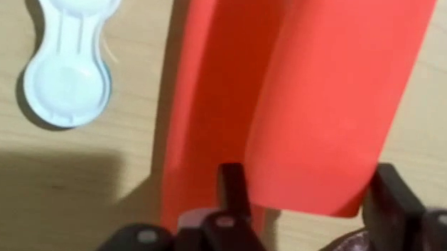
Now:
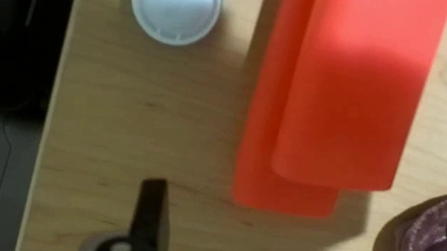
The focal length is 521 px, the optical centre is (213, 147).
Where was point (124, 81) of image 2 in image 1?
[27, 169]
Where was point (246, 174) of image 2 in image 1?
hidden
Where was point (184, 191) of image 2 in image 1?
out of view
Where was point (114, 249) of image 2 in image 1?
on the gripper
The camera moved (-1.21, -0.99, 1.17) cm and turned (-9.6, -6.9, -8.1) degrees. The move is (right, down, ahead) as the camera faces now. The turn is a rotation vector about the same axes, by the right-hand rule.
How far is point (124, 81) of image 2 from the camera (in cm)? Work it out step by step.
In image 1: (27, 169)
Lens distortion: small
Corrected for the turn = (27, 169) rotated by (9.6, 6.9, 8.1) degrees = (98, 61)
Disparity in x = 98 − 124 = -26 px
Pixels from centre = 98 − 213 = -115 px
Depth = (focal length × move right − pixels from centre × move ahead) / disparity = (521 × (-1.21) − (-115) × 1.17) / (-26) = (-630.41 − (-134.55)) / (-26) = -495.86 / (-26) = 19.1 cm
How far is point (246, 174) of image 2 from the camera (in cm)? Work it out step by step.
In image 1: hidden, so can't triangulate
Depth by eye ≈ 18.6 cm
